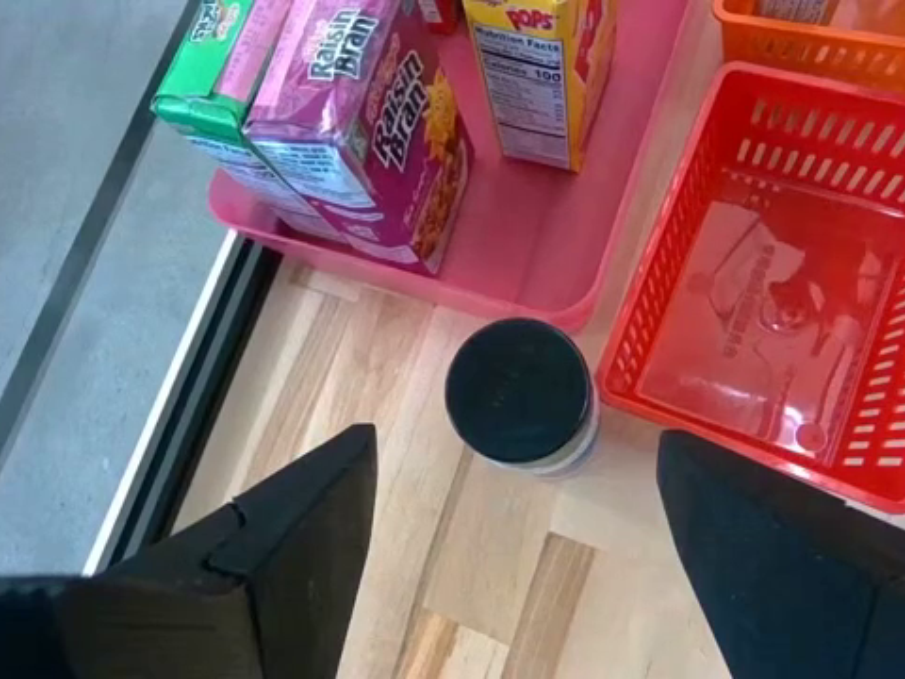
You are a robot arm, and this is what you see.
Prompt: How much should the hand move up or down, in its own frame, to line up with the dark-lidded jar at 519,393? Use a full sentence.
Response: The TCP, moving up or down in gripper coordinates to center on the dark-lidded jar at 519,393, needs to go 2.0 cm down.

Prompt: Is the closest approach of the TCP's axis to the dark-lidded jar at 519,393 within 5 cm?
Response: yes

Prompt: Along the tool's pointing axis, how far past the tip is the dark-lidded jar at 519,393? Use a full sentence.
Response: The remaining forward travel before the fingers are even with the dark-lidded jar at 519,393 is 7.0 cm.

